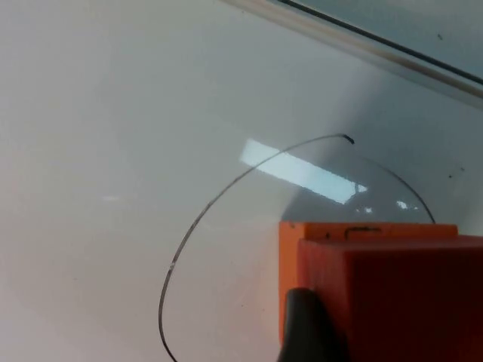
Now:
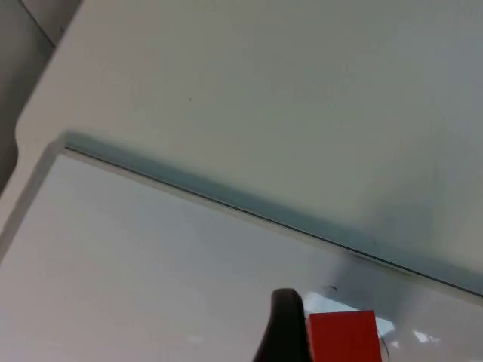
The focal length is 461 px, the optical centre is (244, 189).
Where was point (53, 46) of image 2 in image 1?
out of view
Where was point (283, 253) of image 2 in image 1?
[232, 71]
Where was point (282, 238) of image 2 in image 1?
[231, 35]
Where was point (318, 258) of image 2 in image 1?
[312, 83]
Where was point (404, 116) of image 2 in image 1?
out of view
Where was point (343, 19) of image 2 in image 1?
out of view
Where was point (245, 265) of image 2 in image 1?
[143, 97]
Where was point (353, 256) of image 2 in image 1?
[390, 80]
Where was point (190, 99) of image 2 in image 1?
out of view
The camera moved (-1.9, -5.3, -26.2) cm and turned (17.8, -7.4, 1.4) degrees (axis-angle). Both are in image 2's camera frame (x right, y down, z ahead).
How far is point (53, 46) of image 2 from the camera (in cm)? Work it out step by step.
In image 1: out of view, so can't triangulate
Depth ~ 60.7 cm
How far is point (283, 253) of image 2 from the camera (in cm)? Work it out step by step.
In image 1: (232, 71)
Lens distortion: small
Corrected for the turn = (232, 71) rotated by (-17.8, 7.4, -1.4) degrees = (291, 216)
Shift in y = 216 - 253 = -37 px
Pixels from centre = 216 - 189 = 27 px
Depth = (focal length * move down - pixels from centre * move ahead) / shift = (461 * (-5.3) - 27 * (-26.2)) / (-37) = (-2443.3 - (-707.4)) / (-37) = -1735.9 / (-37) = 46.9 cm
